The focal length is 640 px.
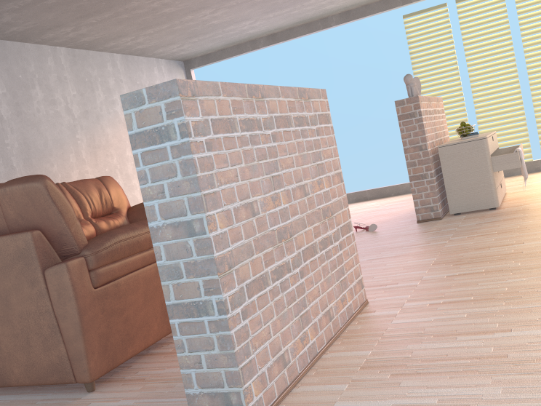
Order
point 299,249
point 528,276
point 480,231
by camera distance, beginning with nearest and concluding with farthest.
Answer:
point 299,249
point 528,276
point 480,231

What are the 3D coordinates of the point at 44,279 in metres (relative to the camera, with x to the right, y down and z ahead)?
(-0.90, 0.31, 2.52)

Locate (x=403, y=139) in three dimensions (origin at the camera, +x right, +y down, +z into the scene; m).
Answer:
(1.13, -0.54, 5.56)

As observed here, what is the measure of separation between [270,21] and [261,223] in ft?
20.8

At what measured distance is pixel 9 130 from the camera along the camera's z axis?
20.0 feet

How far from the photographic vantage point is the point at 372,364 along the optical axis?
2.29 meters

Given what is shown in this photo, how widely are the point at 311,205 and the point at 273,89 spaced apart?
51 centimetres

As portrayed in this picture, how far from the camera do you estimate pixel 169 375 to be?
262cm

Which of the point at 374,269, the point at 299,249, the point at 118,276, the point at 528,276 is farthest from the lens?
the point at 374,269

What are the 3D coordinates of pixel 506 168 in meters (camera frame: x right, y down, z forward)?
(1.93, -0.28, 5.42)

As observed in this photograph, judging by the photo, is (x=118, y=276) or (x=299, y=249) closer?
(x=299, y=249)

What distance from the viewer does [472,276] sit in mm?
3314

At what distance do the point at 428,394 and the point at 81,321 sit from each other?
1344 mm

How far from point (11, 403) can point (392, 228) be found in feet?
12.0

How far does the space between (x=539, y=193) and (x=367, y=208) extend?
2.17 m

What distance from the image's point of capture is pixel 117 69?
25.9 feet

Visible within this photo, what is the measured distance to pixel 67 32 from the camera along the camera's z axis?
6.46 meters

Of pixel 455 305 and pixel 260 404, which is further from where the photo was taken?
pixel 455 305

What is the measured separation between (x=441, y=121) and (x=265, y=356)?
489 cm

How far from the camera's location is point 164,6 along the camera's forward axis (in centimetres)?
634

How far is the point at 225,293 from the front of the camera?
1.88 m

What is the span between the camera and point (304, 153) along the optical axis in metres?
2.70

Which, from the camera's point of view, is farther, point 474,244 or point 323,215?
point 474,244
